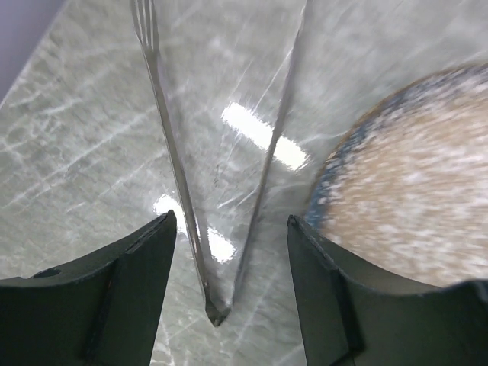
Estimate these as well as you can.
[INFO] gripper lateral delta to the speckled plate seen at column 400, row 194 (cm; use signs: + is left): -12.2
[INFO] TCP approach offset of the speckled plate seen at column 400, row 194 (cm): 5.5
